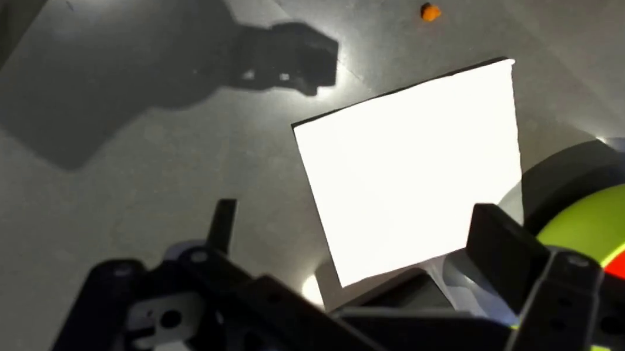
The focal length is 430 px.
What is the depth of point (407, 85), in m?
0.306
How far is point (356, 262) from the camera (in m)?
0.356
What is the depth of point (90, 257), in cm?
33.4
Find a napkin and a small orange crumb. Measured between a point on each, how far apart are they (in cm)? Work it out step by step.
Napkin: at (412, 166), depth ≈ 32.9 cm
Small orange crumb: at (431, 12), depth ≈ 28.3 cm
Gap in the image plane ≈ 10.1 cm
Depth gap = 32.9 - 28.3 = 4.6 cm
Total distance = √(gap in the image plane² + depth gap²) = √(10.1² + 4.6²) = 11.1 cm
